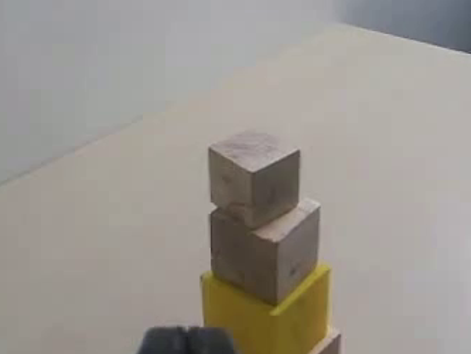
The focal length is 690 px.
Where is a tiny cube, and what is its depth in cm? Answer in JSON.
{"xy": [255, 172], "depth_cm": 38.0}
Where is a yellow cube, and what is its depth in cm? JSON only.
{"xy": [275, 337], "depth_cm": 42.2}
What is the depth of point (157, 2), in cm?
88.3
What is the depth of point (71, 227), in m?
0.744
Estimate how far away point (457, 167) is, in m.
0.785
